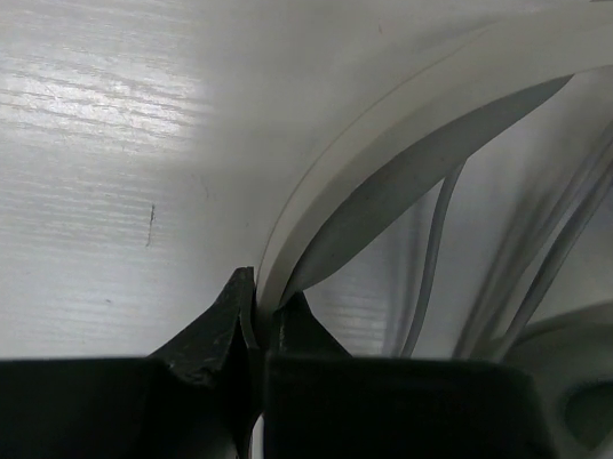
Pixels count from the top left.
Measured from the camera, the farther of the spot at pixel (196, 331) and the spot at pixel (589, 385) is the spot at pixel (589, 385).
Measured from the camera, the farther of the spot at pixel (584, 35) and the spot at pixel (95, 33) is the spot at pixel (95, 33).
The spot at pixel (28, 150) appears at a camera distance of 14.6cm.
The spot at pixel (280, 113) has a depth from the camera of 15.5cm.
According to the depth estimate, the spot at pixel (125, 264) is 16.3cm from the camera.
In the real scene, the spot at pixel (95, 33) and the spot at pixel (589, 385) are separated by 22.2cm, point to point.
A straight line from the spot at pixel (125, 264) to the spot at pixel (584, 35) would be 15.0cm long.
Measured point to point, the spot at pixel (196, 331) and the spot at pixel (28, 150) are 10.0cm apart.
